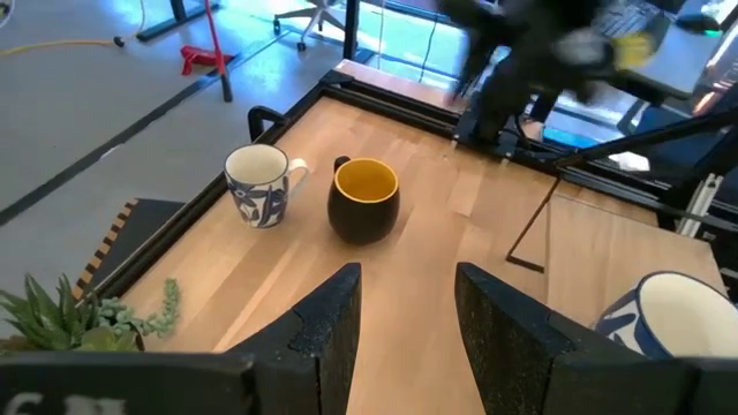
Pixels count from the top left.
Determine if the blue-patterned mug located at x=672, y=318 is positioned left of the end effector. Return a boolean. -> False
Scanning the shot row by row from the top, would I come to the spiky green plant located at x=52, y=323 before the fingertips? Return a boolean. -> False.
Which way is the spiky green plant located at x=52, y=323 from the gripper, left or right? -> Hmm, left.
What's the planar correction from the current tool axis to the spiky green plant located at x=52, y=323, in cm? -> Go 30.8 cm to the left and 15.9 cm down.
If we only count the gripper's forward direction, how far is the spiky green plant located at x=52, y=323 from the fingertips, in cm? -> About 18.9 cm along the axis.
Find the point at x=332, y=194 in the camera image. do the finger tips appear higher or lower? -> The finger tips are lower in the camera image.
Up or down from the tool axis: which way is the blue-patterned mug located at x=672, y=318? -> It's down in the gripper's frame.
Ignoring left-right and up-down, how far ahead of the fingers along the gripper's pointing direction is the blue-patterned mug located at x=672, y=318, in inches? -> I'd say 5.1 in.
